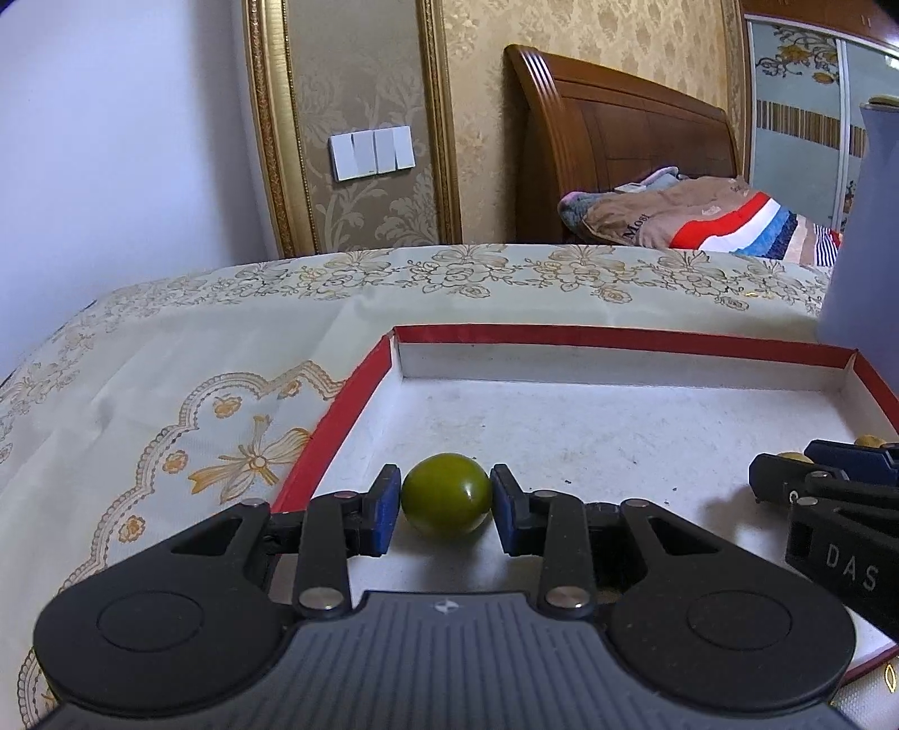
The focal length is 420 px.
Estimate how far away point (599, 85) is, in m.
1.00
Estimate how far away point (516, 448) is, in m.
0.20
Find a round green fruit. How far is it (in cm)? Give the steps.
Position in the image: (446, 494)
Opposite edges: (446, 452), (446, 538)
Size in the image = 538 - 452 = 86 px
True size ≈ 3.0 cm
Depth = focal length · true size / size in the image = 420 · 3.0 / 86 = 14.7 cm
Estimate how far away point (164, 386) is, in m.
0.27
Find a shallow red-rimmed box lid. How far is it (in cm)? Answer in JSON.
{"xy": [337, 416], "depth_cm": 18.7}
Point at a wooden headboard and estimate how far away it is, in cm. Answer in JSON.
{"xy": [618, 135], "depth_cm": 107.8}
